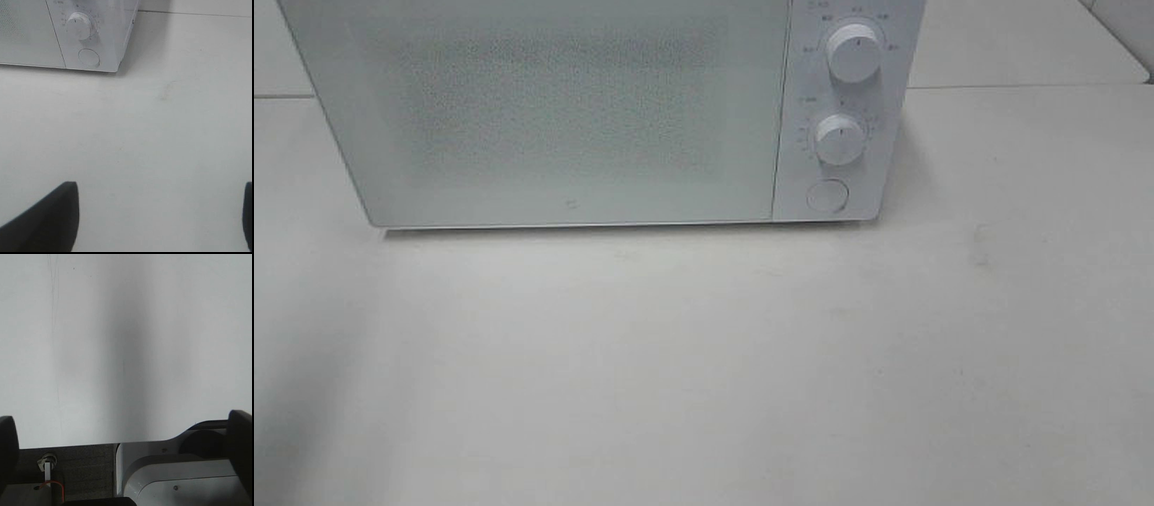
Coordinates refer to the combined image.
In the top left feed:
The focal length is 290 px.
> Can you tell me the distance from the gripper's fingers to the microwave at <51, 32>? In mm, please. Roughly is fine. Answer in JSON.
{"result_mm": 432}
